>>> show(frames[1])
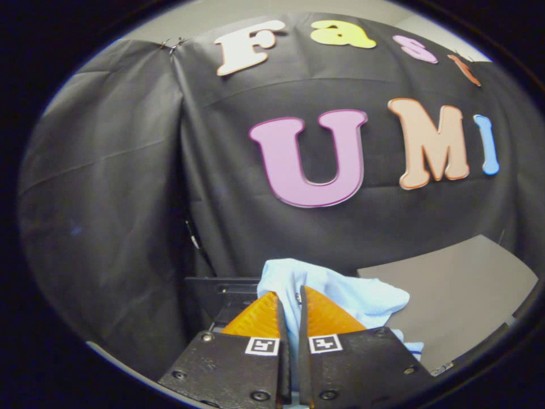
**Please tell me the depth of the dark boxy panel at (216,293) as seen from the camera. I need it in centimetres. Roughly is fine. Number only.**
39

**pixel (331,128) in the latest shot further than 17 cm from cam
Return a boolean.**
True

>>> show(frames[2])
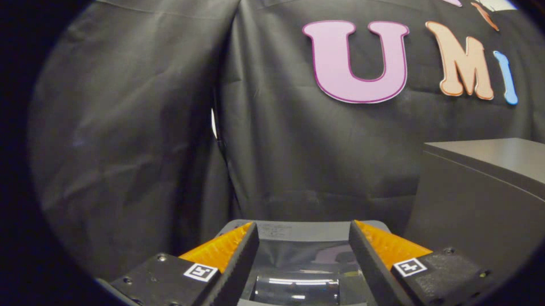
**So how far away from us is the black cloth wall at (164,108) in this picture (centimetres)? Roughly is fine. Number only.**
32

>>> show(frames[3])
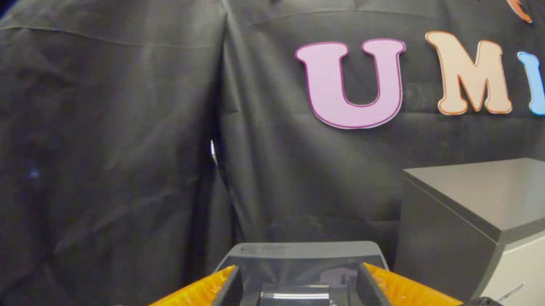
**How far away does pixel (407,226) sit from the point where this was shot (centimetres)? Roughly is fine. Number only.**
38

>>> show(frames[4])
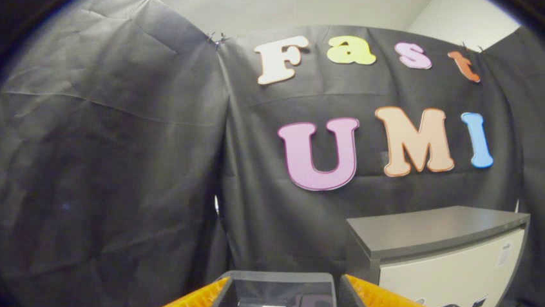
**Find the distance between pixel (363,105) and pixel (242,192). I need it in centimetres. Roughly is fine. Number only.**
61

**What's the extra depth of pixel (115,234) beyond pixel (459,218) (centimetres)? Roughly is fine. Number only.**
6

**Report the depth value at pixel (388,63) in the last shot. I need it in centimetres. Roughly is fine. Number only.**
77

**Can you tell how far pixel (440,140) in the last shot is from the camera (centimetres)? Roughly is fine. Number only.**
63

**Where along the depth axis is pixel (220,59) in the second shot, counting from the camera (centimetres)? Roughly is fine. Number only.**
45

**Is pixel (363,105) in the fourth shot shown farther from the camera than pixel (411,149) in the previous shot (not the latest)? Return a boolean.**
True

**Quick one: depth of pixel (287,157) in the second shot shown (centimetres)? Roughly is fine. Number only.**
53

